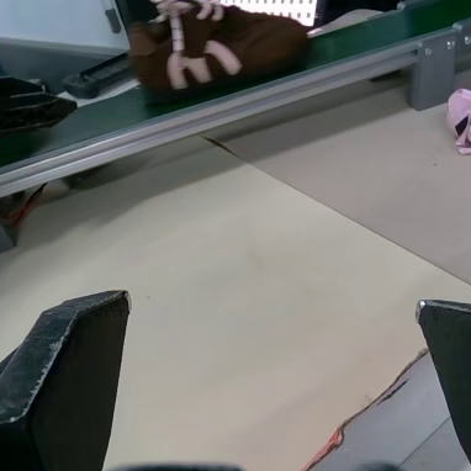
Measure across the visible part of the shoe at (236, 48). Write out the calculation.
True size ~ 15.3 cm
Edge pixels: (131, 48), (307, 48)
Size in pixels = 307 - 131 = 176 px
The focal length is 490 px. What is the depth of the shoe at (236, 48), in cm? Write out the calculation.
Distance from the camera = focal length * true size / size in pixels = 490 * 15.3 / 176 = 42.6 cm
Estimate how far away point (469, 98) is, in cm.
40.6
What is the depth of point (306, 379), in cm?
28.1
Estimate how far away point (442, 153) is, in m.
0.431
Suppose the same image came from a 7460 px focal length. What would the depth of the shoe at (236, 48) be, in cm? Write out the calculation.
Distance from the camera = focal length * true size / size in pixels = 7460 * 15.3 / 176 = 648.5 cm
